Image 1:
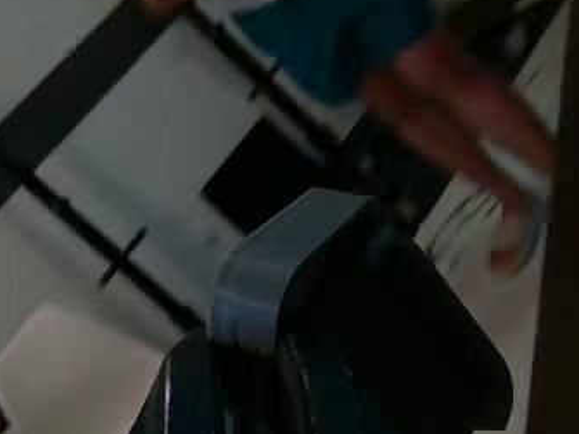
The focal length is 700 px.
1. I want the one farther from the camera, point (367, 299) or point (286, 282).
Point (367, 299).
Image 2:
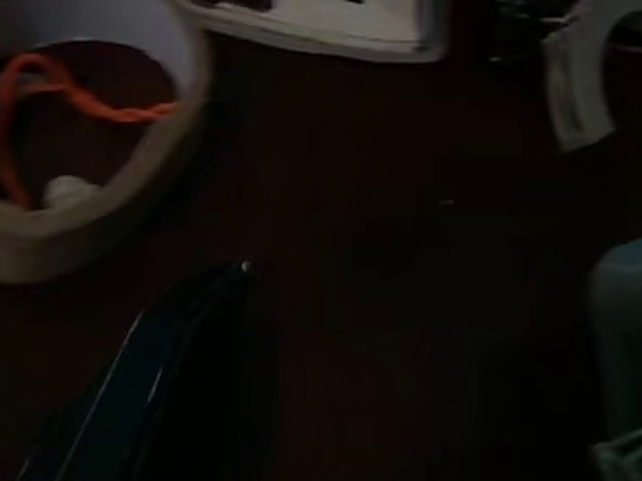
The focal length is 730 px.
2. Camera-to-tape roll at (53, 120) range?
Roughly 0.132 m.
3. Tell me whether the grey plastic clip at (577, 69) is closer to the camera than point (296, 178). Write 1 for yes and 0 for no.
0
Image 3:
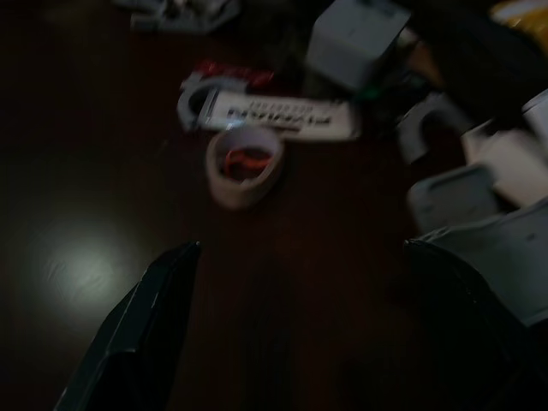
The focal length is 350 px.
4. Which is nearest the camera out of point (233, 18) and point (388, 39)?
Point (388, 39).
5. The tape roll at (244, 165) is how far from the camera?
Roughly 0.209 m.
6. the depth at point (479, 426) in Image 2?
Roughly 0.124 m.
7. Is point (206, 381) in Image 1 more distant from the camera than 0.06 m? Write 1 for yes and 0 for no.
1
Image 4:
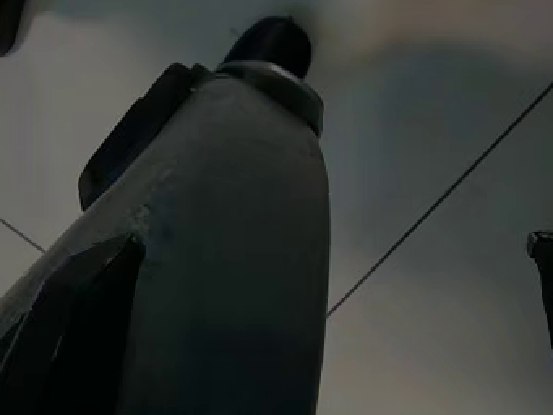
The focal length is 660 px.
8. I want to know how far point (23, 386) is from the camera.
Roughly 0.076 m.
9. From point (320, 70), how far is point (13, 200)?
Roughly 0.329 m.
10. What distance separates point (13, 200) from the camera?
Roughly 0.651 m.
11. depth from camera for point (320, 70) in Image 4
Roughly 0.578 m.
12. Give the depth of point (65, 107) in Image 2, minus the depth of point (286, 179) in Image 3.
-0.070 m.
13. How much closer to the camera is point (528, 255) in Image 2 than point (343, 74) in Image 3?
0.081 m.
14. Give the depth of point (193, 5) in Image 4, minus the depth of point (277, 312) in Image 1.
0.470 m.
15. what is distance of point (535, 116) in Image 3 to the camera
Roughly 0.175 m.
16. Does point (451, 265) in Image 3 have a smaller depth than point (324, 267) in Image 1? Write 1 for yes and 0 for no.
1
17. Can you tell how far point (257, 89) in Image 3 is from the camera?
Roughly 0.269 m.
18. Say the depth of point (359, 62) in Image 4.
Roughly 0.573 m.
